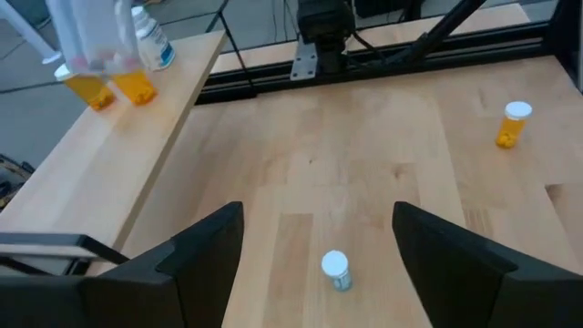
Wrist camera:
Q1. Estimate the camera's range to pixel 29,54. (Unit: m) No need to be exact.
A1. Measured from the camera, pixel 29,54 is 3.87 meters away.

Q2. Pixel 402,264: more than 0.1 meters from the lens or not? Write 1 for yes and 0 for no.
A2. 1

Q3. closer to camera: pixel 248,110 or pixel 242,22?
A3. Of pixel 248,110 and pixel 242,22, the lower depth value goes to pixel 248,110.

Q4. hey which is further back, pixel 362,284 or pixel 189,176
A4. Of the two, pixel 362,284 and pixel 189,176, the farther is pixel 189,176.

